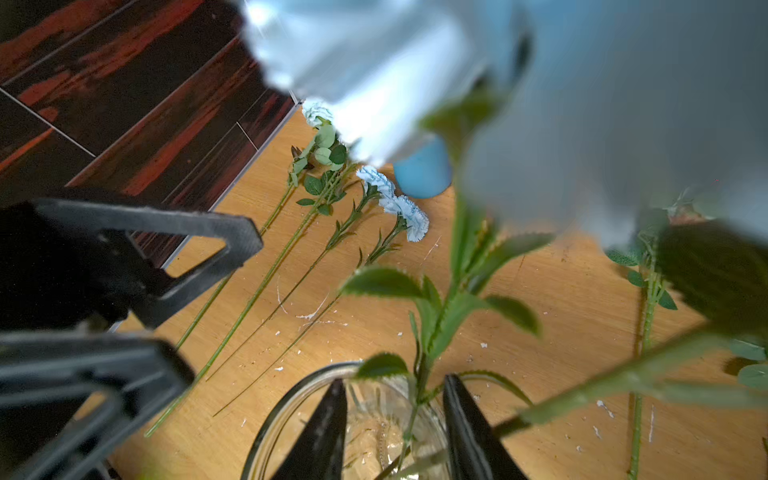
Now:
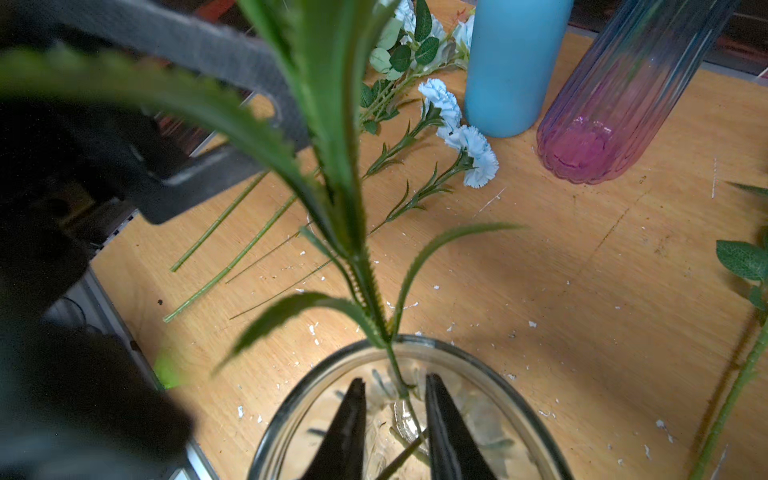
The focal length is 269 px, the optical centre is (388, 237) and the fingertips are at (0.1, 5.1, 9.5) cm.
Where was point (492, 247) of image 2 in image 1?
[440, 288]
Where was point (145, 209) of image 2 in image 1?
[144, 320]
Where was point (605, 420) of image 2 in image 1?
[558, 414]
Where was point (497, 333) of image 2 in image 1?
[457, 361]
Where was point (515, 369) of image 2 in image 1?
[478, 389]
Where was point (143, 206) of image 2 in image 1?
[142, 318]
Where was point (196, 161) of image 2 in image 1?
[180, 280]
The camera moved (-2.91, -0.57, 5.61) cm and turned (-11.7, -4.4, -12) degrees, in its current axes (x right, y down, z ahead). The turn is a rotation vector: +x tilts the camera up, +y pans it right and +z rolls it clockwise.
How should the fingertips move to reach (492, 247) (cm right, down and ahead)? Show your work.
In image 1: (440, 288)
Lens distortion: small
Without the rotation = (440, 288) rotated by (11.7, 4.4, 12) degrees = (454, 245)
Parallax in x = 454 - 492 = -38 px
Pixels from centre = 454 - 388 = 66 px
Depth = (focal length * move right - pixels from centre * move ahead) / parallax = (269 * (-2.91) - 66 * 5.61) / (-38) = (-782.79 - 370.26) / (-38) = -1153.05 / (-38) = 30.3 cm
Right of the camera = (x - centre x) * depth / focal length = (492 - 388) * 30.3 / 269 = 11.7 cm
Down from the camera = (y - centre y) * depth / focal length = (247 - 237) * 30.3 / 269 = 1.1 cm
Offset = (right, down, depth) - fingertips = (11.7, 1.1, 30.3) - (0.1, 5.1, 9.5) = (11.6, -4.0, 20.8) cm
Would closing now pinch that exact spot? no
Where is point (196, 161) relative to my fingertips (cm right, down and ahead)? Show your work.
In image 1: (180, 280)
Lens distortion: small, but non-square pixels can throw off triangulation
Depth ~ 8.1 cm
Right of the camera = (x - centre x) * depth / focal length = (196 - 388) * 8.1 / 269 = -5.8 cm
Down from the camera = (y - centre y) * depth / focal length = (161 - 237) * 8.1 / 269 = -2.3 cm
Offset = (right, down, depth) - fingertips = (-5.8, -2.3, 8.1) - (0.1, 5.1, 9.5) = (-5.9, -7.4, -1.4) cm
Would closing now pinch that exact spot? no
